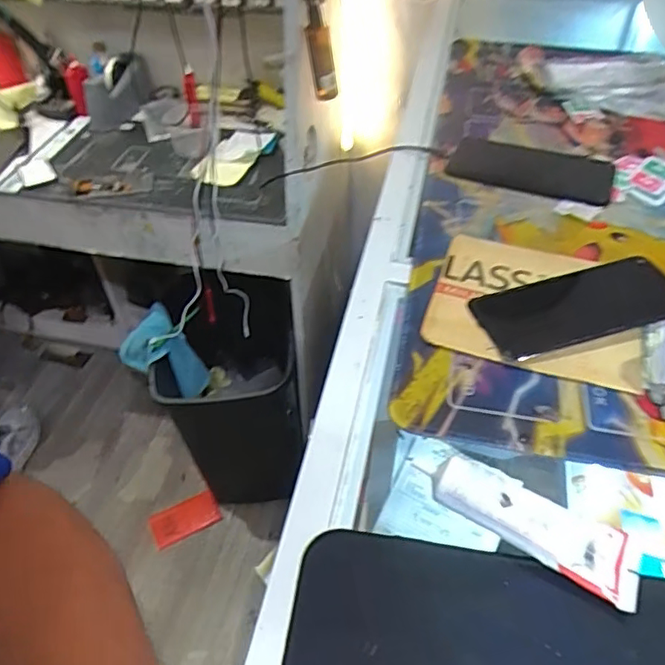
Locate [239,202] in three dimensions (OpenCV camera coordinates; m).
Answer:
(-0.178, -0.248, 1.084)

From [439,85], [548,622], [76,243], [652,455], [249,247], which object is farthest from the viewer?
[76,243]

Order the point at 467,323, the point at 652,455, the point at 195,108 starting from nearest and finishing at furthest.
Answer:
the point at 652,455, the point at 467,323, the point at 195,108

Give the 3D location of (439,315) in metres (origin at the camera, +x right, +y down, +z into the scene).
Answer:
(0.082, -0.013, 0.438)

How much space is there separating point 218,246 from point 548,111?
2.009ft

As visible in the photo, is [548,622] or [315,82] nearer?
[548,622]

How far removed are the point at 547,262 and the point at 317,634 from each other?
1.155 feet

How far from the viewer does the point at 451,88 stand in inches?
29.71

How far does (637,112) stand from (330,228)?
0.523m

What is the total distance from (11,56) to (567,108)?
52.05 inches

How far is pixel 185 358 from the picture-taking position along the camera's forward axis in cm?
130.0

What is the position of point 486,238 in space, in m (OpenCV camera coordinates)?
(0.140, -0.085, 0.513)

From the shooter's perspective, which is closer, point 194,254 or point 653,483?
point 653,483

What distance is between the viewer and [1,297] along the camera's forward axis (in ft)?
6.014

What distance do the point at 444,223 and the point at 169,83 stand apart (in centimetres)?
115.1

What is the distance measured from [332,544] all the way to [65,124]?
54.11 inches

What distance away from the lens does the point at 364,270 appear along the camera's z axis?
1.581ft

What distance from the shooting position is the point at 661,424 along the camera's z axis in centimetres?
37.5

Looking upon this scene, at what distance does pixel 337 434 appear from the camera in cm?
36.8

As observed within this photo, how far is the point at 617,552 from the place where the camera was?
1.018 feet

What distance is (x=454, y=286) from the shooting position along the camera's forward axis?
46.6 centimetres

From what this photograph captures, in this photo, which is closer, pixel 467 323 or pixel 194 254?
pixel 467 323

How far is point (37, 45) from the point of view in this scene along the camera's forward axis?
1.311 m
